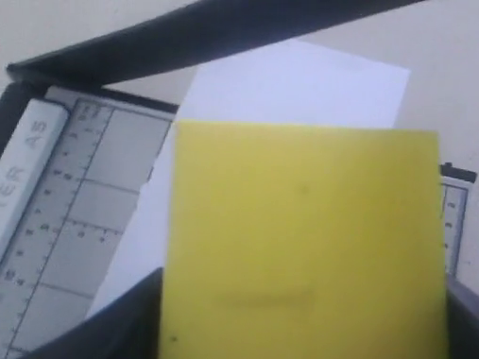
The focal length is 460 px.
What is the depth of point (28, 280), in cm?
20.7
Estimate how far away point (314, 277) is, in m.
0.09
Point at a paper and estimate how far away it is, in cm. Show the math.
Position in the image: (304, 281)
Edge pixels: (166, 266), (443, 266)
Span in pixels = 443 − 166 = 277 px
Physical span ≈ 5.4 cm
Distance from the camera = focal length × physical span ÷ span in pixels = 460 × 5.4 ÷ 277 = 9.0 cm
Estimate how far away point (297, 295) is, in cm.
8.6
